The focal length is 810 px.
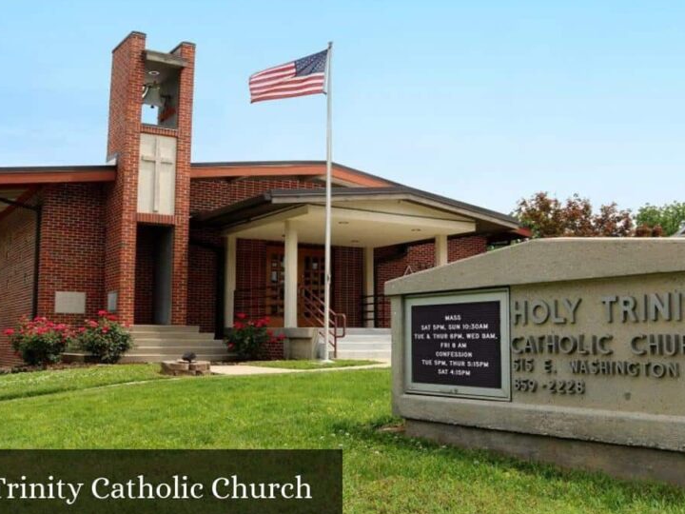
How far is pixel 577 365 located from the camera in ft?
19.1

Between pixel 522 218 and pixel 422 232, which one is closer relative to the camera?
pixel 422 232

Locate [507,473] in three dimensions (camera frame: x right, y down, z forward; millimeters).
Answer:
(1159, 1519, 5674)

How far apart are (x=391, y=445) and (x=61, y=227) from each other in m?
14.9

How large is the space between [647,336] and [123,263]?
15.5m

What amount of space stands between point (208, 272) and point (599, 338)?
53.9ft

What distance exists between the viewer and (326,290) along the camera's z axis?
17.2 meters

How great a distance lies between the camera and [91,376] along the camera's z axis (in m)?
14.1

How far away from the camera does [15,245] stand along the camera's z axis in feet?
72.1

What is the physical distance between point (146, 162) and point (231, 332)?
181 inches

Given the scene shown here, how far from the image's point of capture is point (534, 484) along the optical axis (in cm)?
537

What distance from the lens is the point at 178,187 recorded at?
20.2 meters

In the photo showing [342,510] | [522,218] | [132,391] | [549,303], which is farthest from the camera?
[522,218]

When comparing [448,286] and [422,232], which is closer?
[448,286]

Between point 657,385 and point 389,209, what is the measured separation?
46.2 ft

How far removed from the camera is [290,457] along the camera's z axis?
646 centimetres

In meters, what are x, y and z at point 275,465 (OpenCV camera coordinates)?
(-0.51, 1.58, 6.18)

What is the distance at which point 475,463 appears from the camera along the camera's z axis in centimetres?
606

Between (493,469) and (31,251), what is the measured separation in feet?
55.6

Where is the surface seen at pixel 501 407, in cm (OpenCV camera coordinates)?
(125, 118, 634)

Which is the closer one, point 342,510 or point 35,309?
point 342,510

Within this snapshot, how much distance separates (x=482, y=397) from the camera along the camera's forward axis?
21.6 ft

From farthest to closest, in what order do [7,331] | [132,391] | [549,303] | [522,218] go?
[522,218], [7,331], [132,391], [549,303]
